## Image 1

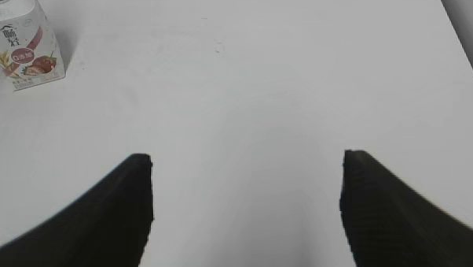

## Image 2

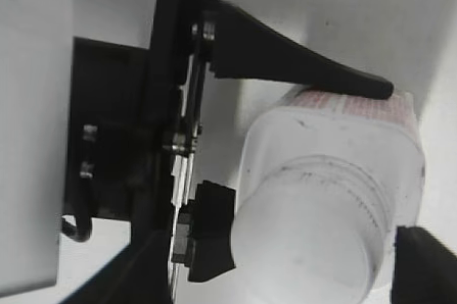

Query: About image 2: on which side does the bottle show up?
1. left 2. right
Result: 2.
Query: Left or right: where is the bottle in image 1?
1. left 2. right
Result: 1.
